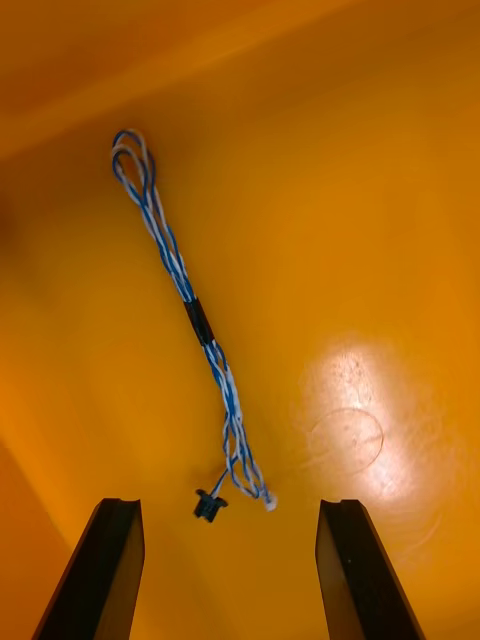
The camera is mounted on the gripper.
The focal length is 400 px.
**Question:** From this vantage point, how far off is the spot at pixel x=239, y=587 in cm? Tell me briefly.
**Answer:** Approximately 18.6 centimetres.

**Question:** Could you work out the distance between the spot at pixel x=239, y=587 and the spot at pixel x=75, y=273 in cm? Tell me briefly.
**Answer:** About 16.3 centimetres, straight-line.

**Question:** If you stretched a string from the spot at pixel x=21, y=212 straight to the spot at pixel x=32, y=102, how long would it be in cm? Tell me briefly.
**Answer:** Estimated: 3.7 centimetres.

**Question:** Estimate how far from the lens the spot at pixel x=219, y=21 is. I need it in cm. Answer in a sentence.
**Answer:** I'd estimate 11.9 centimetres.

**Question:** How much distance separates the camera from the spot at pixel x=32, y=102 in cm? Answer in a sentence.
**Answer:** I'd say 11.8 centimetres.

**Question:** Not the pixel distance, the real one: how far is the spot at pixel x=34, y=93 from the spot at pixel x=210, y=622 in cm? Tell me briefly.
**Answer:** 23.4 centimetres or so.

